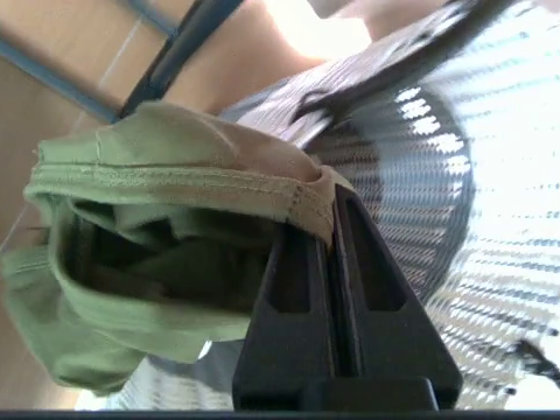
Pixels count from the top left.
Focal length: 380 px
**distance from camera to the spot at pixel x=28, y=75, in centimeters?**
50.3

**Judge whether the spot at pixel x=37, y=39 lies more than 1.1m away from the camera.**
No

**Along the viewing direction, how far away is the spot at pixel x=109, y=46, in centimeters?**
54.1

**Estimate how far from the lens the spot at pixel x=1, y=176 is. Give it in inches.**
19.9

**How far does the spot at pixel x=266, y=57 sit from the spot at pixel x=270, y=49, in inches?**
0.6

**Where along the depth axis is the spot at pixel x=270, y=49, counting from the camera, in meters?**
0.676

